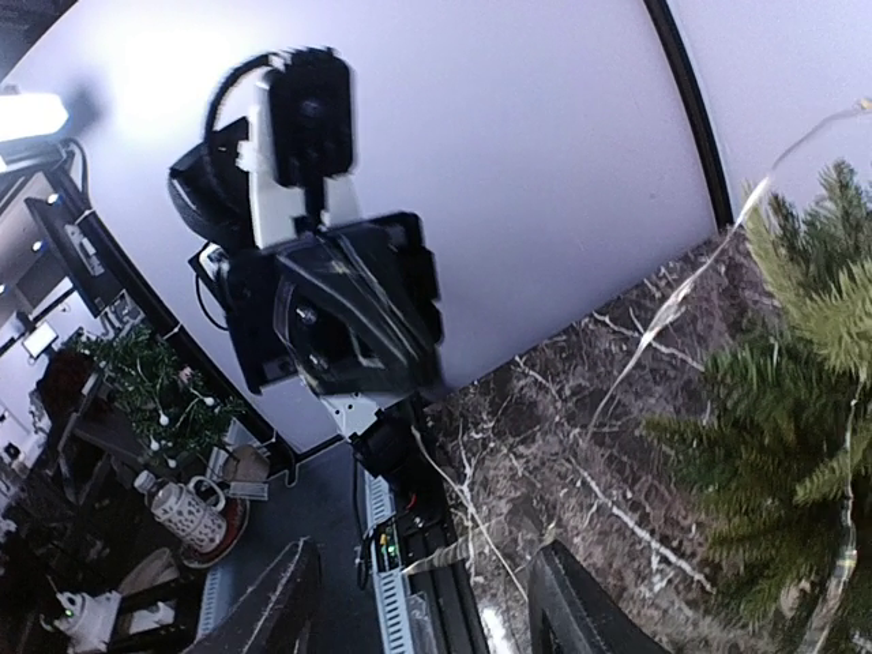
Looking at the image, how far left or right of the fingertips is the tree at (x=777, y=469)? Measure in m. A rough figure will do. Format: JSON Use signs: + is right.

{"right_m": 0.18}

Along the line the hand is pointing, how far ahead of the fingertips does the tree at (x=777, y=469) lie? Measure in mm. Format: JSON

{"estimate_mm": 71}

